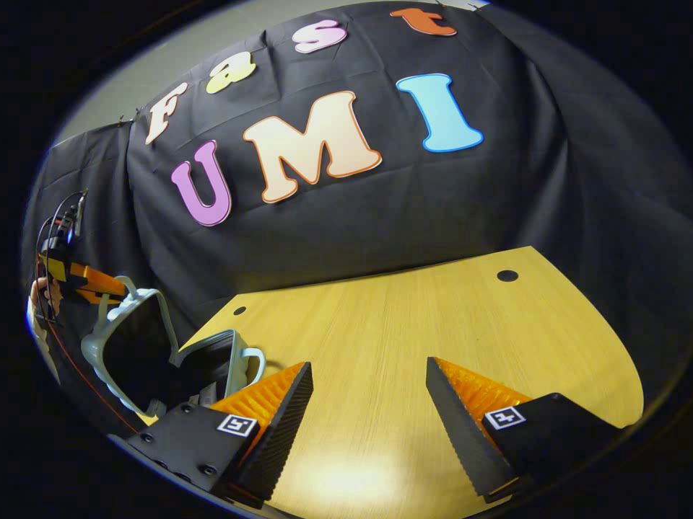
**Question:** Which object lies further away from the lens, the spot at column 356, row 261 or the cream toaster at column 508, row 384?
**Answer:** not found

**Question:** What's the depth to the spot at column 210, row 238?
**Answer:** ~31 inches

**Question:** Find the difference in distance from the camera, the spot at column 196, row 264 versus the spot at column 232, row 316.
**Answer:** ~5 inches

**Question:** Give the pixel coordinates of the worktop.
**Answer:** column 409, row 339

